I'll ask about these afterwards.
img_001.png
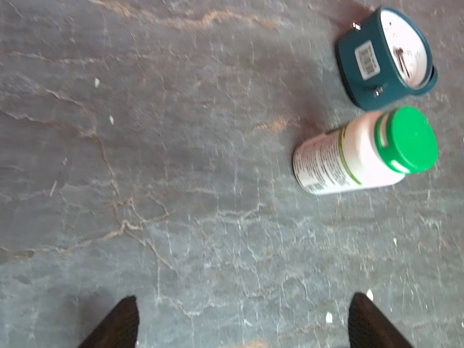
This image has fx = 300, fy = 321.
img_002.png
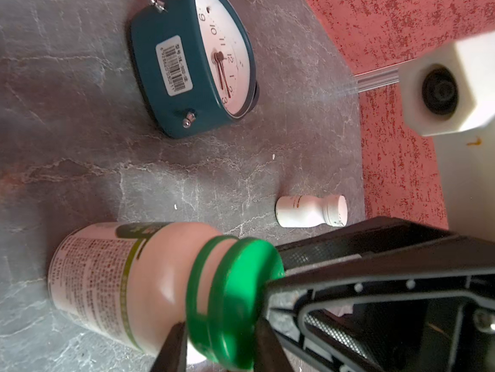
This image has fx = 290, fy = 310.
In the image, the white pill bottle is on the left.
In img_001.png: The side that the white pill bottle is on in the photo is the right.
